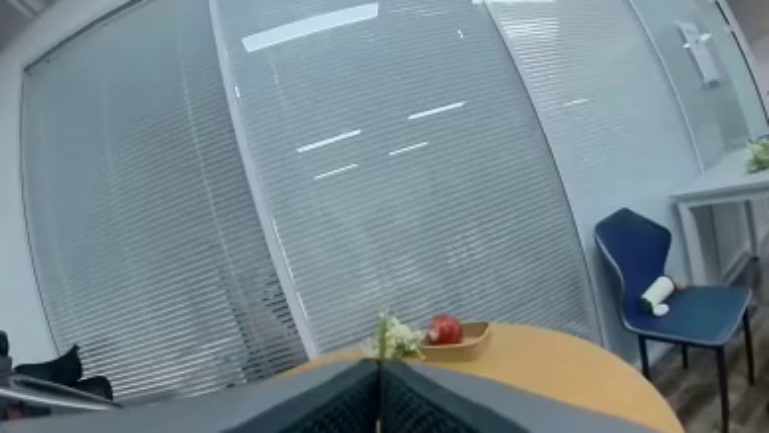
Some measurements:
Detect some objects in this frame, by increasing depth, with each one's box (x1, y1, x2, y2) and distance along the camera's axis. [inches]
1. red apple: [427, 314, 463, 346], 26.0 in
2. wooden tray: [421, 322, 490, 362], 26.5 in

